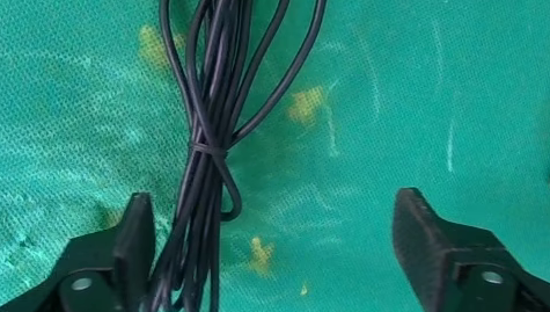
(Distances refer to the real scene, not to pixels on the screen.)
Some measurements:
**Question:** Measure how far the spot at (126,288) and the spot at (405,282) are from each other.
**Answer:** ~0.135 metres

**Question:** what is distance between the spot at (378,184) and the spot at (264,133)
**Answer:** ~0.052 metres

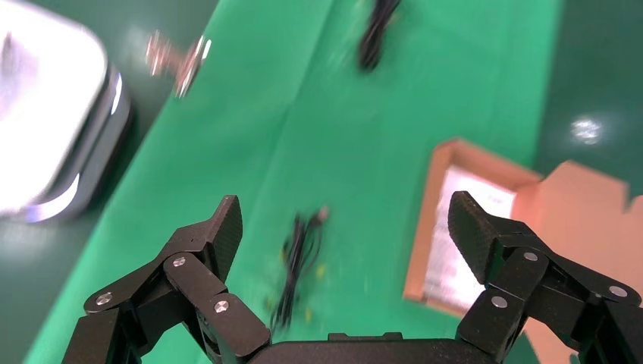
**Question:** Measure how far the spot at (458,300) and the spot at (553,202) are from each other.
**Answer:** ~0.235 metres

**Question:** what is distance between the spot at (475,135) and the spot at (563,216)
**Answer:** ~0.198 metres

